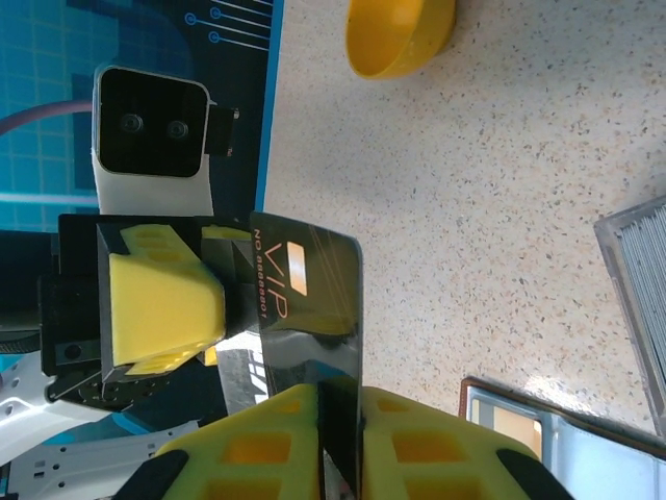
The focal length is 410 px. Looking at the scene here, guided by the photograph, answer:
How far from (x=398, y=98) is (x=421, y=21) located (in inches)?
4.32

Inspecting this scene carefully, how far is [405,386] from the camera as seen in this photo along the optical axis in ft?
1.30

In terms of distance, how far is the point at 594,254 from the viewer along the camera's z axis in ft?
0.80

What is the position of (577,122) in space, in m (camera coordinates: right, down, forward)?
(0.151, -0.082, 0.251)

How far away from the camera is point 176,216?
185mm

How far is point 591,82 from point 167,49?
649 millimetres

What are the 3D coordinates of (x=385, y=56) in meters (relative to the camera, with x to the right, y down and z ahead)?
(0.046, -0.178, 0.366)

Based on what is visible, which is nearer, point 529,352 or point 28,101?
point 529,352

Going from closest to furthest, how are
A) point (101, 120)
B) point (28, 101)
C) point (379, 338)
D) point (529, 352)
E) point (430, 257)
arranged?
1. point (101, 120)
2. point (529, 352)
3. point (430, 257)
4. point (379, 338)
5. point (28, 101)

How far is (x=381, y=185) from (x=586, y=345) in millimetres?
245

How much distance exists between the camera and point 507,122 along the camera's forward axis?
11.56 inches

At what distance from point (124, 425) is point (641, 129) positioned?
0.87 meters

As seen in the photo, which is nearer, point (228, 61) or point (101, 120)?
point (101, 120)

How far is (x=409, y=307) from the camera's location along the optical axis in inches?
15.31

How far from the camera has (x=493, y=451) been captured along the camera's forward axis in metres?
0.06

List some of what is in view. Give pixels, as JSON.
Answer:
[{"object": "smooth yellow bowl", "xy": [401, 31]}]

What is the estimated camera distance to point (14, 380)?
29.0cm

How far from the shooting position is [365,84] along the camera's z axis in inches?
17.80
